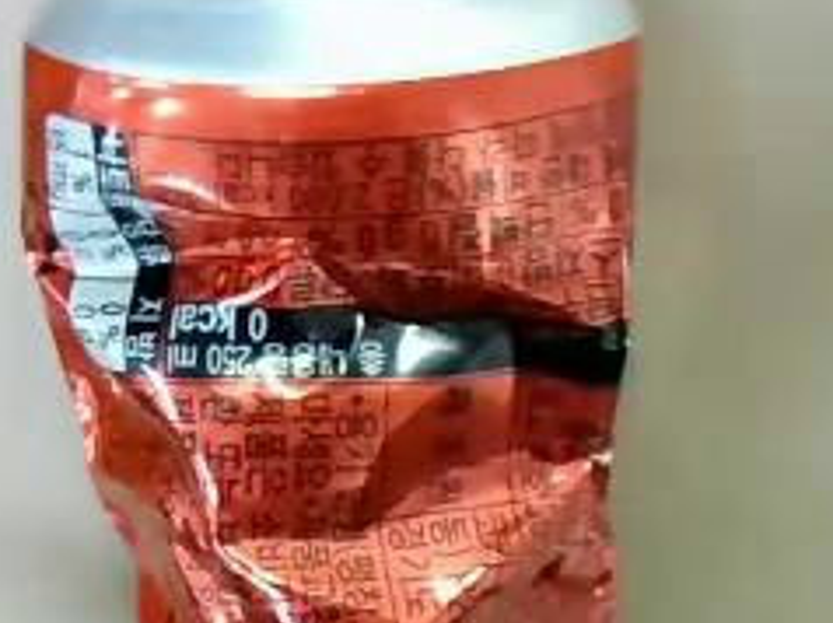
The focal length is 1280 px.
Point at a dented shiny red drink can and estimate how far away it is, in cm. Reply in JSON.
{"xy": [330, 152], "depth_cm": 9.2}
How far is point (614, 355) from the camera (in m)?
0.107
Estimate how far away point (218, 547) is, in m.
0.104
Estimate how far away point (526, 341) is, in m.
0.102
